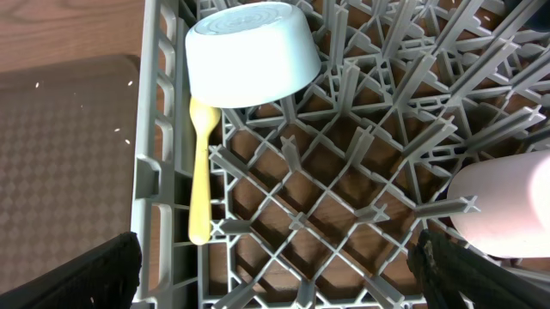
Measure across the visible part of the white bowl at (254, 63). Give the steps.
Real span ≈ 10.1 cm
Opposite edges: (188, 70), (312, 39)
Span in the image = √((312 − 188)² + (70 − 39)²) = 128 px
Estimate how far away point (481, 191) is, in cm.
19.4
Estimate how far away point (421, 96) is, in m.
0.272
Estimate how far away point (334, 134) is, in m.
0.283
